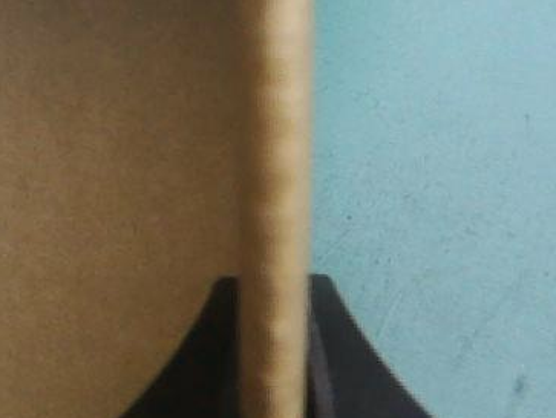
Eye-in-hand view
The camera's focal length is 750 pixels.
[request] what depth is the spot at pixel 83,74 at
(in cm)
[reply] Close to 17.8 cm.
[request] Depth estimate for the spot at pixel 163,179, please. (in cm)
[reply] It's roughly 18.0 cm from the lens.
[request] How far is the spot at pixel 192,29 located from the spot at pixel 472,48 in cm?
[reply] Close to 31.5 cm.
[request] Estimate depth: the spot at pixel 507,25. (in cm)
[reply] About 45.4 cm from the camera.
